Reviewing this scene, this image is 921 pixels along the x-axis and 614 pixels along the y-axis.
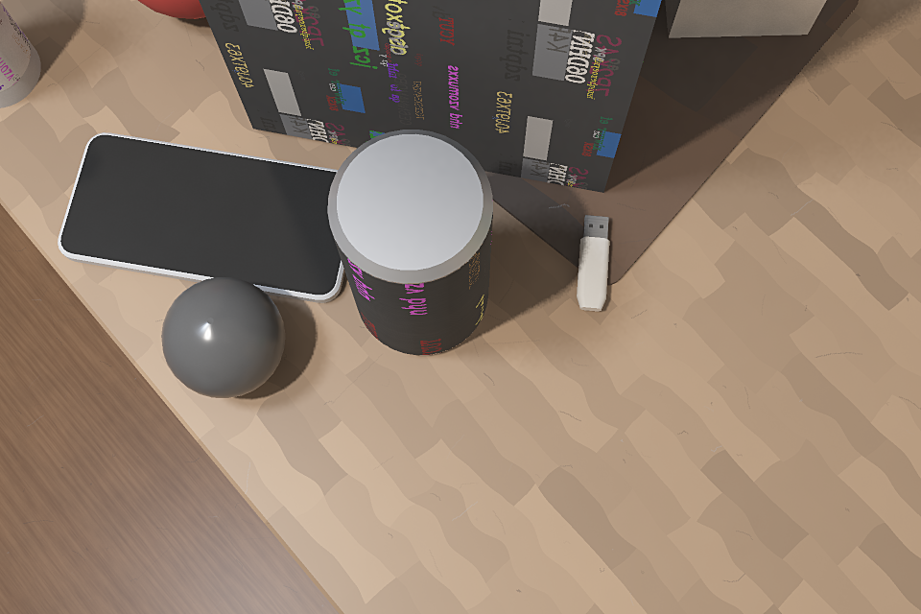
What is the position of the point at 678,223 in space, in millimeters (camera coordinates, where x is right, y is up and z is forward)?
(111, 43, 562)

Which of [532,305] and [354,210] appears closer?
[354,210]

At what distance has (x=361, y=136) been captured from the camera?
1.829 feet

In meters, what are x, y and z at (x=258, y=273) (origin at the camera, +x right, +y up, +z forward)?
(-0.100, 0.016, 0.547)

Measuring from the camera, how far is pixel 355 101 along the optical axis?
0.520 metres

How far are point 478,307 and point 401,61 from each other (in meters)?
0.117

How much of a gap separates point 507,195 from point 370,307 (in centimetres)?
11.8

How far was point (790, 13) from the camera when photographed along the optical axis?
569 millimetres

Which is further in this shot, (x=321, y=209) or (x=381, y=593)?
(x=321, y=209)

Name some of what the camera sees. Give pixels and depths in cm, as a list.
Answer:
- ball [223, 338]: 48.9 cm
- phone [203, 217]: 55.6 cm

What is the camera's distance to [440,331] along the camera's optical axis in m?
0.503

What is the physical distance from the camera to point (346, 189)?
0.437 metres

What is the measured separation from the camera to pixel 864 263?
0.555 metres

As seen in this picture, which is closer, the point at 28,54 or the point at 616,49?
the point at 616,49

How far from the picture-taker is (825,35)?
0.589 m

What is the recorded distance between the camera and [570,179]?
55.6 centimetres

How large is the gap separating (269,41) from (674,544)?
0.965 ft

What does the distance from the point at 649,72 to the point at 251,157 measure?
213 mm
